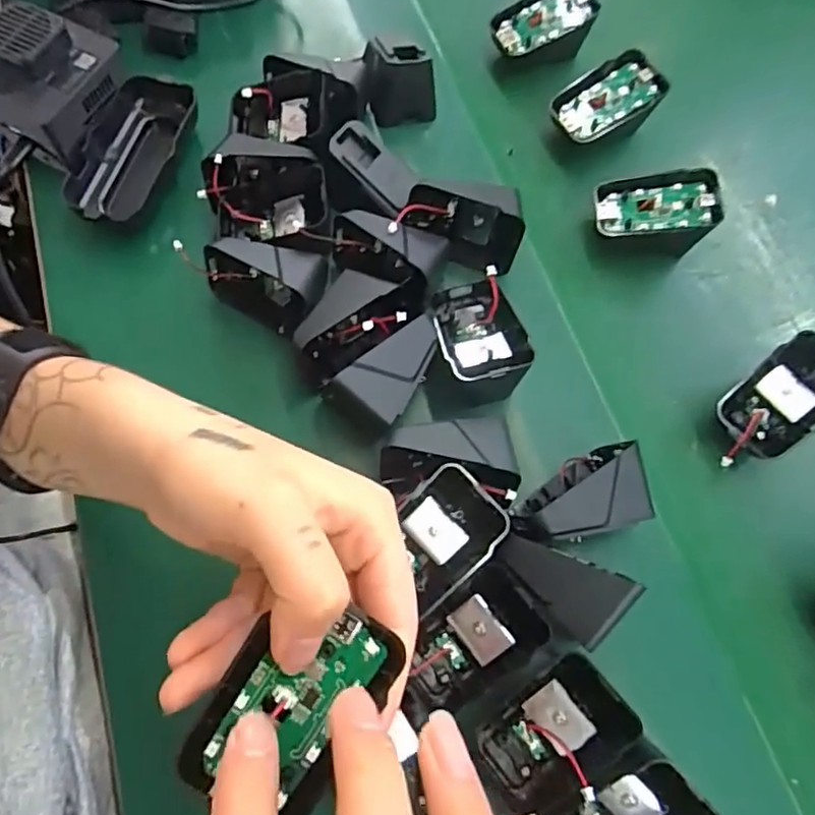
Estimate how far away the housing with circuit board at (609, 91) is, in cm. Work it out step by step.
Edge pixels: (567, 139), (651, 63)
Physical span ≈ 7.6 cm
Span in pixels = sqrt((651 - 567)^2 + (139 - 63)^2) = 113 px
Focal length ≈ 600 px
Distance from the camera = focal length * physical span / span in pixels = 600 * 7.6 / 113 = 40.4 cm
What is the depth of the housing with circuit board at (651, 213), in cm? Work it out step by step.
Edge pixels: (593, 227), (722, 207)
Physical span ≈ 8.2 cm
Span in pixels = sqrt((722 - 593)^2 + (227 - 207)^2) = 131 px
Distance from the camera = focal length * physical span / span in pixels = 600 * 8.2 / 131 = 37.6 cm
